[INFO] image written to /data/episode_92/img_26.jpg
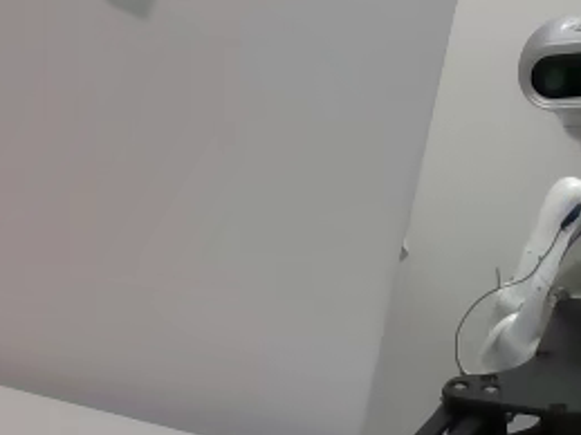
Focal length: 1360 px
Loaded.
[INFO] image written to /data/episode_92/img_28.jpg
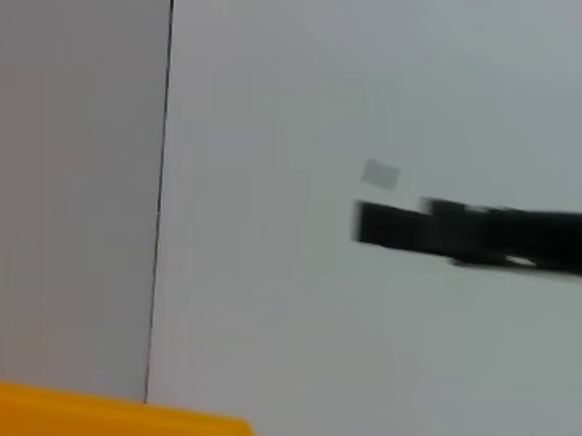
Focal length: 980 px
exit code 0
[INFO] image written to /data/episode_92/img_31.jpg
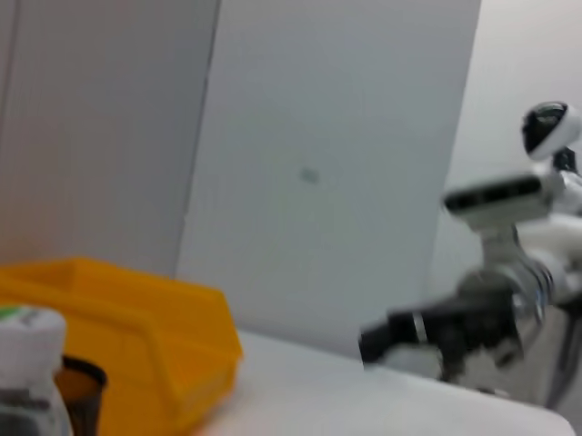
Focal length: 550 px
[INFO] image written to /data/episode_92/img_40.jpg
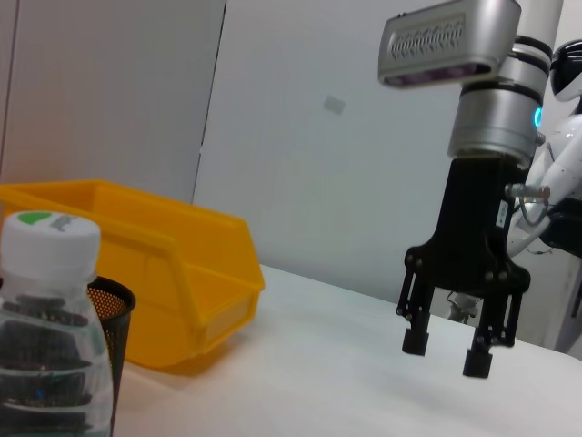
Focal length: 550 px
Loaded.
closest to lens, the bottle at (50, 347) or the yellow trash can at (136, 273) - the bottle
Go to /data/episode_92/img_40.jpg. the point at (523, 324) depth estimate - 2397 mm
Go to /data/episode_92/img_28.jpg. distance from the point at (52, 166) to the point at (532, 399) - 425 mm
